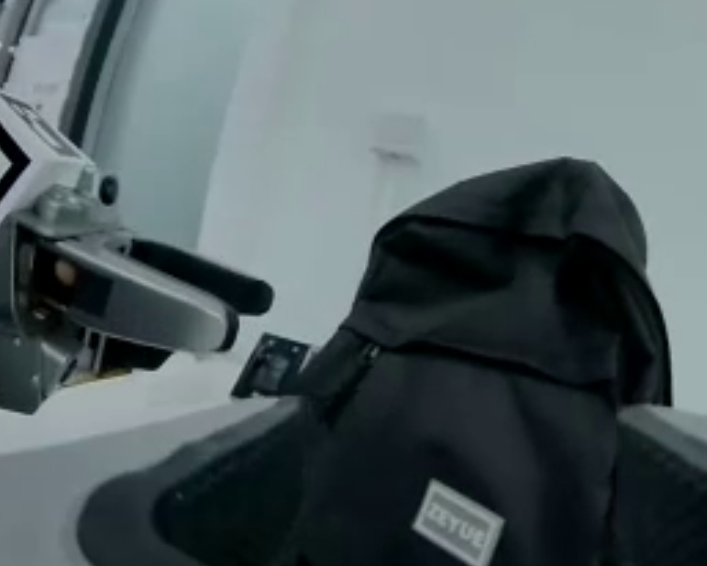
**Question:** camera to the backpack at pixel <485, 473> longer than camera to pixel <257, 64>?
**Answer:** no

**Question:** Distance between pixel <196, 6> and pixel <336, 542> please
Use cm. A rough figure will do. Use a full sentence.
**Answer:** The Euclidean distance from pixel <196, 6> to pixel <336, 542> measures 156 cm.

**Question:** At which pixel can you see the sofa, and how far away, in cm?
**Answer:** This image doesn't seem to have a sofa in it.

